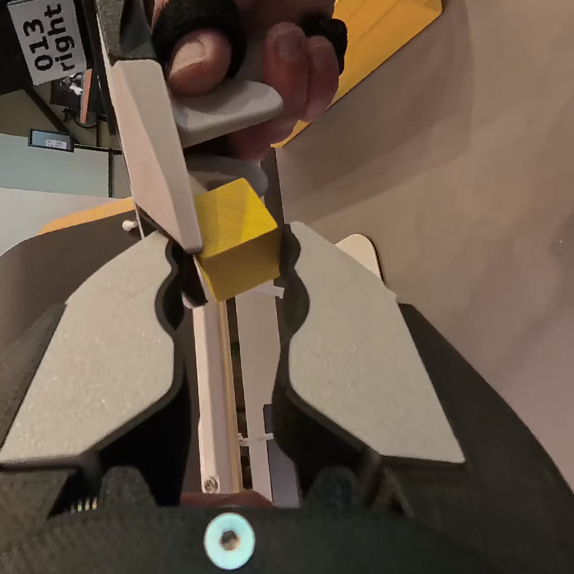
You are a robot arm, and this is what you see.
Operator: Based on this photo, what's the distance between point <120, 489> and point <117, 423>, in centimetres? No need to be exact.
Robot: 1 centimetre
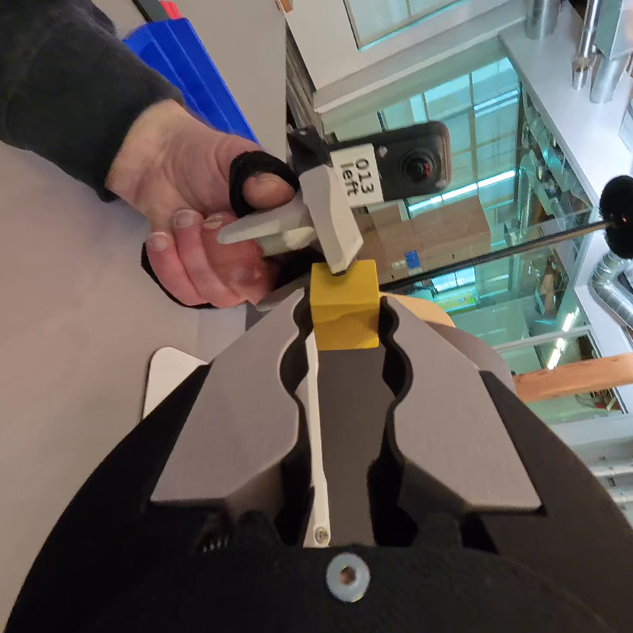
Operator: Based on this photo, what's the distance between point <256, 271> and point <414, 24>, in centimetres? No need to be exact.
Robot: 577 centimetres
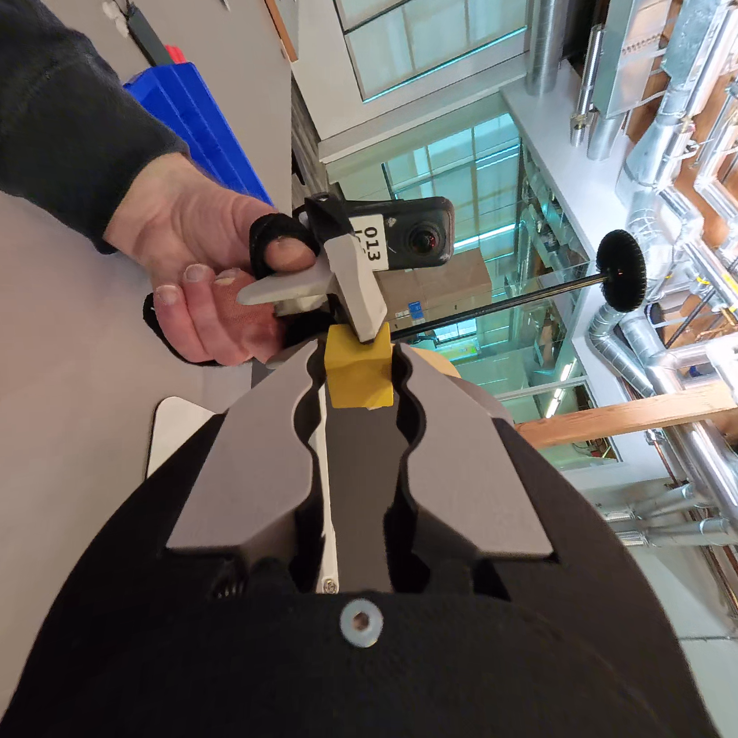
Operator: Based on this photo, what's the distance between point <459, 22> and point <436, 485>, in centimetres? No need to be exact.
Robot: 587 centimetres
